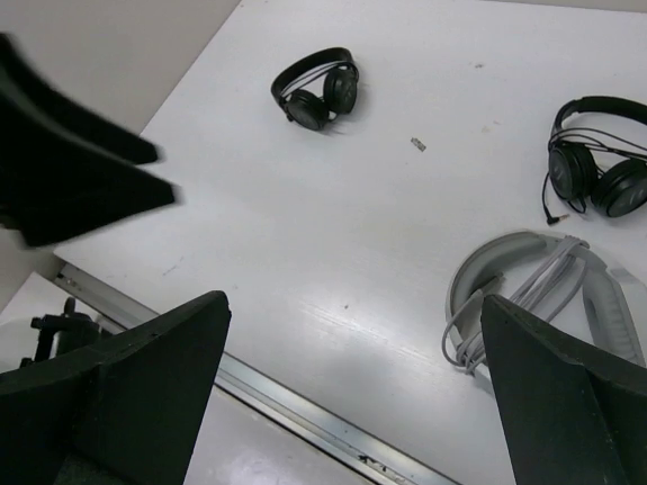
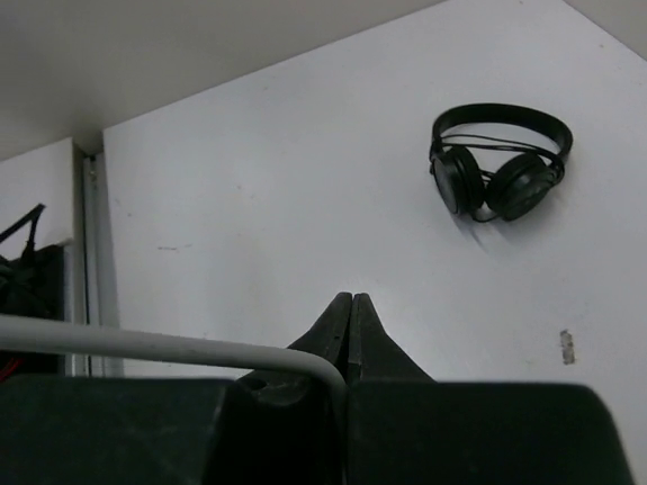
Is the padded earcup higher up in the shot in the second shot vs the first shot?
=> No
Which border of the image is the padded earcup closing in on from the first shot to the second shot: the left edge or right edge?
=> Right edge
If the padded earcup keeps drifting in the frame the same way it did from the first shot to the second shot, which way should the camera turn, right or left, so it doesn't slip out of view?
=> Right
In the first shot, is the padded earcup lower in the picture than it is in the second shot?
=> No
